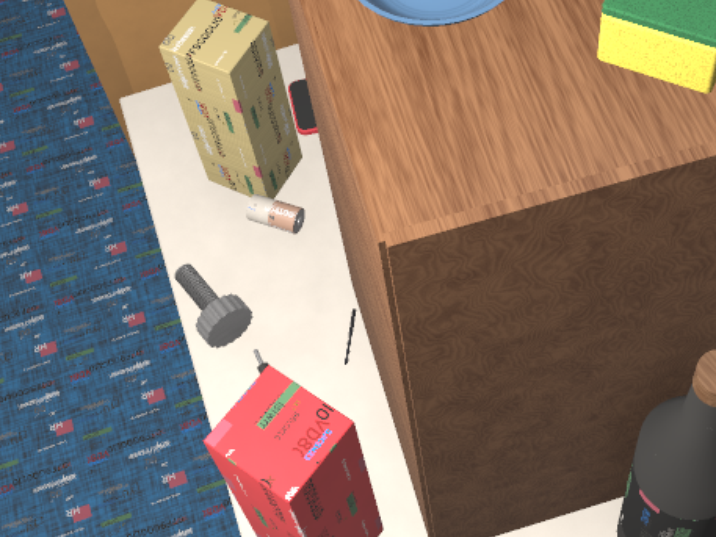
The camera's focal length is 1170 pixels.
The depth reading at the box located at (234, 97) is 40in.
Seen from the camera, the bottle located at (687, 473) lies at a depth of 29in.
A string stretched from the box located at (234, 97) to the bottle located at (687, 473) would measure 19in.
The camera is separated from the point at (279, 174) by 45in.
